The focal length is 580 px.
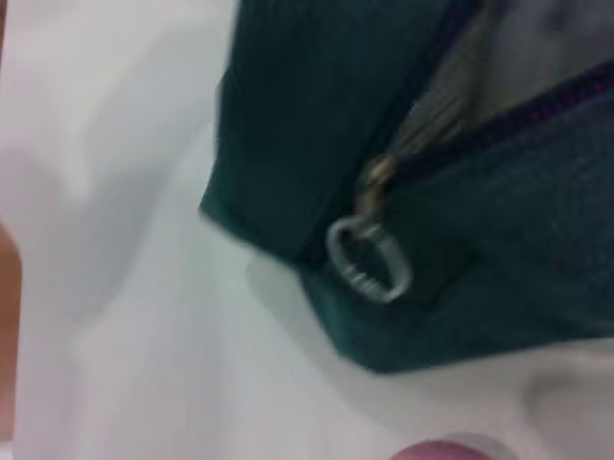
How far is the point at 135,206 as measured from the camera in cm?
34.0

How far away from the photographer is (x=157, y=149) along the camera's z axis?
0.35 m

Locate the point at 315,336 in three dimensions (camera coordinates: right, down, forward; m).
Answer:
(0.001, 0.055, 0.301)

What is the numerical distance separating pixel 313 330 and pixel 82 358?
121 mm

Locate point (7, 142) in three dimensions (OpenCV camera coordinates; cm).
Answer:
(-19.1, -5.6, 36.6)

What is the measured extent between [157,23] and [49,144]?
110 mm

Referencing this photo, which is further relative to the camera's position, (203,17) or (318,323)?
(203,17)

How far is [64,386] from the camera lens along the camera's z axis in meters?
0.30

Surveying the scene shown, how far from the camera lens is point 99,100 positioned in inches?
14.71

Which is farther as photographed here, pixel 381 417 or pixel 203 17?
pixel 203 17

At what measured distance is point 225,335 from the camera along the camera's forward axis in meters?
0.30

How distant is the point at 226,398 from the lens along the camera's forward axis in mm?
292

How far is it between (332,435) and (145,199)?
170 millimetres

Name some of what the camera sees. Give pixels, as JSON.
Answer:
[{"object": "peach", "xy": [446, 450]}, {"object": "ring", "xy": [369, 260]}]

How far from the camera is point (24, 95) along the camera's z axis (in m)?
0.38

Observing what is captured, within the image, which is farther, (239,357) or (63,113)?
(63,113)

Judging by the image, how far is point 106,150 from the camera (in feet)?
1.17

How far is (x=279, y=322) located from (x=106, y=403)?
0.312ft
